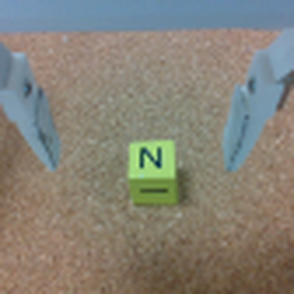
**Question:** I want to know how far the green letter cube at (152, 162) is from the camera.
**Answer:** roughly 26.6 centimetres

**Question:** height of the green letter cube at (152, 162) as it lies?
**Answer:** roughly 3.6 centimetres

